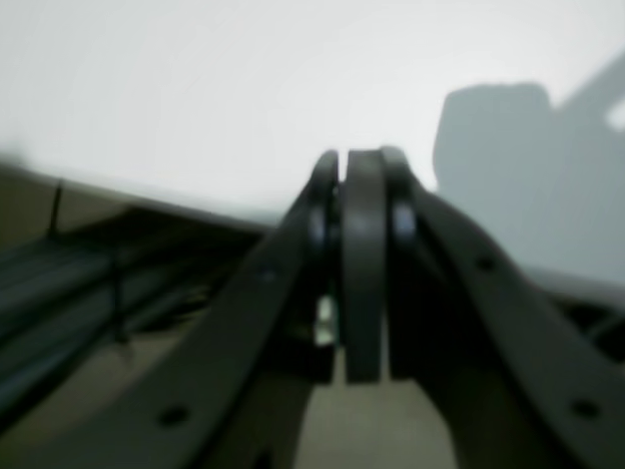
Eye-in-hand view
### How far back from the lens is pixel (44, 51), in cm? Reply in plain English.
The camera sees pixel (44, 51) at a depth of 21.6 cm.

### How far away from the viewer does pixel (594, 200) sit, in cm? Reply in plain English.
Pixel (594, 200) sits 15.3 cm from the camera.

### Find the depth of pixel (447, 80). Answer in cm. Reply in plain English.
Measured from the camera, pixel (447, 80) is 16.2 cm away.

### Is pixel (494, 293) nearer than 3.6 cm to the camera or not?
No.

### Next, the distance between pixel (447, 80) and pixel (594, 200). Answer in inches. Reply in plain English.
Pixel (594, 200) lies at a distance from pixel (447, 80) of about 2.2 in.

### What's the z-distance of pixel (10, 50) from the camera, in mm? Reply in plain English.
Pixel (10, 50) is at a depth of 221 mm.

